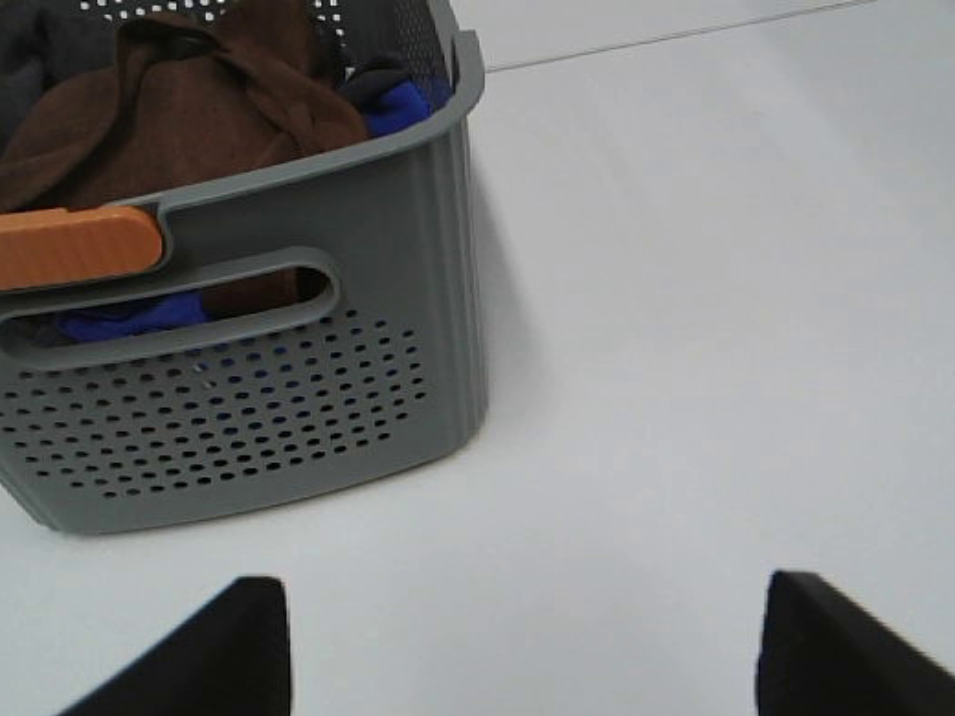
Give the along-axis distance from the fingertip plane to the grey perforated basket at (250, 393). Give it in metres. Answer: 0.250 m
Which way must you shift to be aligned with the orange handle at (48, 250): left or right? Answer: left
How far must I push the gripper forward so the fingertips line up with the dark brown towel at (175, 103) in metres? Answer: 0.397 m
